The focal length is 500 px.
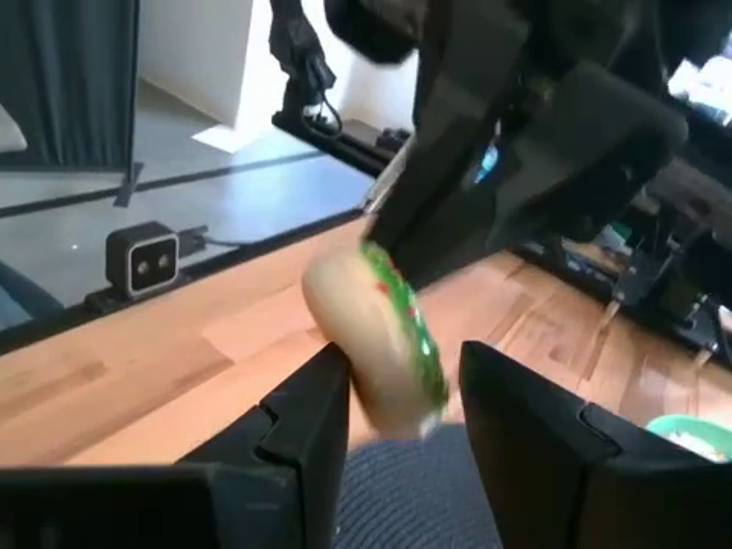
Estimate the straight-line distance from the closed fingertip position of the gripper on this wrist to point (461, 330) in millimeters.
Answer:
380

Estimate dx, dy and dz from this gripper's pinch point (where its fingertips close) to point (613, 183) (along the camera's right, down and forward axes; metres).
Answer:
(0.054, -0.042, 0.018)

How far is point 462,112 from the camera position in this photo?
12.2 cm

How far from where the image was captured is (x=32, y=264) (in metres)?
1.531

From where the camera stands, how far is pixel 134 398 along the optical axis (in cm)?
30.9

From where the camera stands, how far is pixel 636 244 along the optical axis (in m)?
0.696

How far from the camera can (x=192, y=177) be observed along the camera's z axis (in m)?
2.379

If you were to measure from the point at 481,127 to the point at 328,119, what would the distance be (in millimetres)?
726

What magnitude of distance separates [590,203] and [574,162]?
19 mm

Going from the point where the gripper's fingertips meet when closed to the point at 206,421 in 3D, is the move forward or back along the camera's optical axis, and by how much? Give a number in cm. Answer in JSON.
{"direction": "forward", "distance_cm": 20.1}

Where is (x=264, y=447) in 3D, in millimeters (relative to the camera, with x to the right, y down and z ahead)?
(-13, 22, 62)

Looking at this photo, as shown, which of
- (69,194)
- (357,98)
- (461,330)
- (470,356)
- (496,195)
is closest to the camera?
(470,356)

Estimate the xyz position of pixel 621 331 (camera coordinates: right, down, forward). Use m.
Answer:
(0.295, 0.066, 0.570)

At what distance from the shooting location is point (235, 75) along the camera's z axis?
296.6 cm

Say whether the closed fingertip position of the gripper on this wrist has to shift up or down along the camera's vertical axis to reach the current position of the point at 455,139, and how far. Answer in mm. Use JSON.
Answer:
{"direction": "up", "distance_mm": 52}

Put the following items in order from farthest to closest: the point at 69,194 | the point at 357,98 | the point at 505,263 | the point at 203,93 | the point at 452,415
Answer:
1. the point at 357,98
2. the point at 203,93
3. the point at 69,194
4. the point at 505,263
5. the point at 452,415

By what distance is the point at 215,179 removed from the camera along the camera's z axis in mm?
2438

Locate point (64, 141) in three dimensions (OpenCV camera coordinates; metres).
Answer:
(-1.104, -0.489, 1.803)

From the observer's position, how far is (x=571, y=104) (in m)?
0.120

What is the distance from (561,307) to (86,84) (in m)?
1.812

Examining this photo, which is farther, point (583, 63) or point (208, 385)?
point (208, 385)

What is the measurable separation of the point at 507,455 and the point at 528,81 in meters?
0.092

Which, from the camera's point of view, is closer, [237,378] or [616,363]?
[237,378]

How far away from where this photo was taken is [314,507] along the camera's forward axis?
0.070 metres

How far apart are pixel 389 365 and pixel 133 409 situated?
0.855ft

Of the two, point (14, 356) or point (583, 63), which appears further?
point (14, 356)

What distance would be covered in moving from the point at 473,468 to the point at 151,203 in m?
2.019
